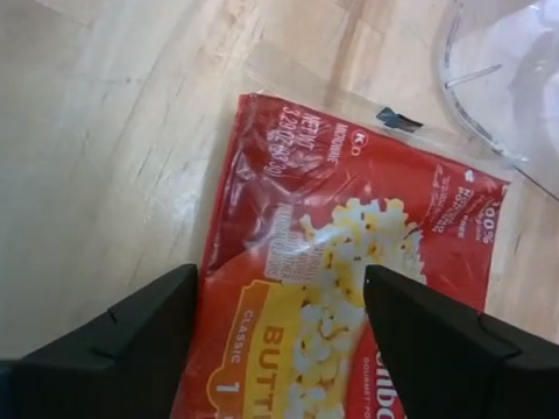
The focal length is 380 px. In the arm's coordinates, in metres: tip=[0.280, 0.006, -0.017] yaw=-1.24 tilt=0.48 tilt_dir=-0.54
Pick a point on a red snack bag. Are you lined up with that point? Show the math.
Red snack bag: pixel (340, 201)
Going straight down, the gripper lands at: (283, 278)
Offset right in the picture ≈ 0.011 m
Offset up in the picture ≈ 0.022 m
Picture right, in the arm's axes = (cos(yaw), sin(yaw)) = (cos(-1.24), sin(-1.24)) = (0.325, -0.946)
Picture up, in the arm's axes = (-sin(yaw), cos(yaw)) = (0.946, 0.325)
Move = offset right × picture right + offset up × picture up = 0.011 × (0.325, -0.946) + 0.022 × (0.946, 0.325) = (0.024, -0.003) m
Goal = tip + move = (0.280, 0.006) + (0.024, -0.003) = (0.304, 0.003) m
Distance to move = √(0.024² + (-0.003)²) = 0.024 m
Lined up (within 0.02 m)? 0.024 ≥ 0.02, so no
